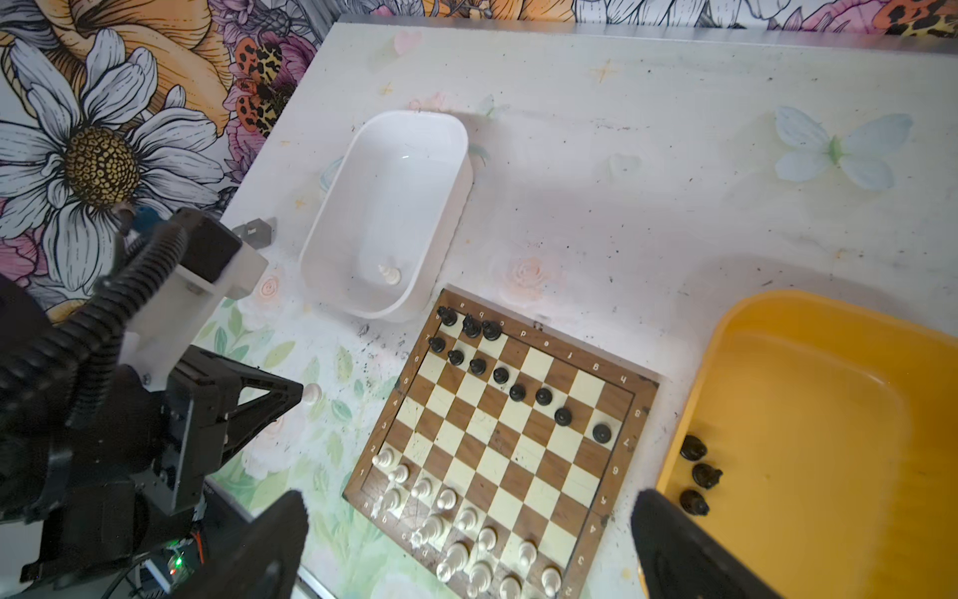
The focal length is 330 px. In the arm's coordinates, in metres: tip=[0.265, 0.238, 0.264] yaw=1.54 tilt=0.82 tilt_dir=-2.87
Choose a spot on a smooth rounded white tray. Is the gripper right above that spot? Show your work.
Smooth rounded white tray: pixel (333, 218)
Where the gripper would land: (545, 451)
Error right in the image: about -0.245 m
Error up in the image: about 0.264 m
Image right, in the arm's axes = (cos(yaw), sin(yaw)) = (cos(1.54), sin(1.54)) = (0.031, 1.000)
Image up, in the arm's axes = (-sin(yaw), cos(yaw)) = (-1.000, 0.031)
Move = error right * image right + error up * image up = -0.245 * (0.031, 1.000) + 0.264 * (-1.000, 0.031) = (-0.272, -0.237) m
Goal = tip + move = (0.265, 0.238) + (-0.272, -0.237) = (-0.007, 0.001) m
Length of the move = sqrt((-0.272)^2 + (-0.237)^2) = 0.361 m
Lined up (within 0.02 m)? 0.361 >= 0.02, so no
